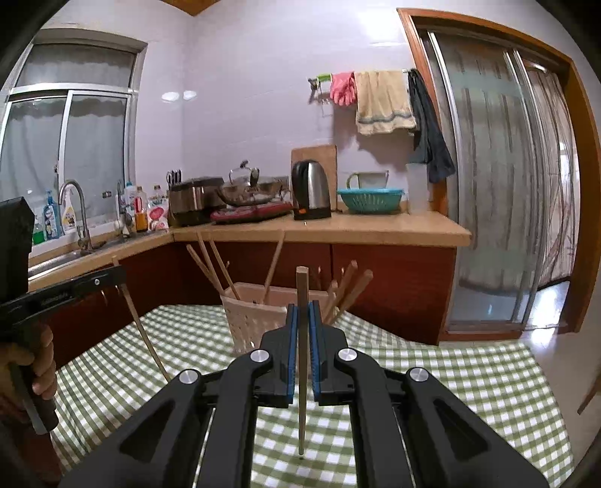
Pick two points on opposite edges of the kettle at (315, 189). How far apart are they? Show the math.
Actual span: about 13.7 cm
Edges: (292, 191), (328, 188)
Span in the image = sqrt((328 - 292)^2 + (191 - 188)^2) = 36 px
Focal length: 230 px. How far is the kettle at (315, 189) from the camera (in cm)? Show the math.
Depth = focal length * actual span / span in the image = 230 * 13.7 / 36 = 87.5 cm
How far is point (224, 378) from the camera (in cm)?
6.2
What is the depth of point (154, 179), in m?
1.323
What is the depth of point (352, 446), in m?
0.213
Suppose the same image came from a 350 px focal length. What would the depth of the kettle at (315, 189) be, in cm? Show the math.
Depth = focal length * actual span / span in the image = 350 * 13.7 / 36 = 133.2 cm
